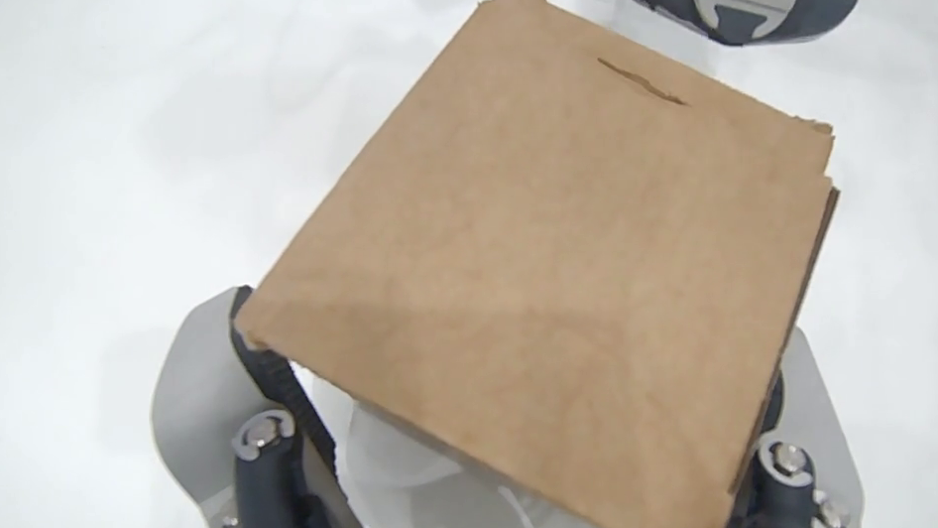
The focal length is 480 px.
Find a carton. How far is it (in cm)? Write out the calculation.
Position in the image: (563, 254)
Edge pixels: (365, 144), (779, 361)
Size in the image = sqrt((779 - 365)^2 + (361 - 144)^2) = 467 px
True size: about 8.6 cm
Distance from the camera = focal length * true size / size in the image = 480 * 8.6 / 467 = 8.8 cm
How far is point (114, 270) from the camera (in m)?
0.148
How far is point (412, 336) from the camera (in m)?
0.076
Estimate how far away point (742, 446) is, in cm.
7.8
